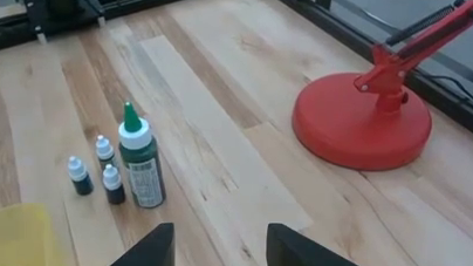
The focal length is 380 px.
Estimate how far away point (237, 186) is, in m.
0.402
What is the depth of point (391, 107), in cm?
41.2
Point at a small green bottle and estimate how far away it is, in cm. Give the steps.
Pixel: (138, 145)
Edges: (122, 158), (156, 152)
Size in pixels = sqrt((156 - 122)**2 + (158 - 152)**2) = 35 px
Actual size ~ 3.2 cm
Depth = focal length * actual size / size in pixels = 380 * 3.2 / 35 = 34.7 cm
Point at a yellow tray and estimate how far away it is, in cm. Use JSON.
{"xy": [0, 240], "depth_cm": 33.5}
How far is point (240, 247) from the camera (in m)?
0.353
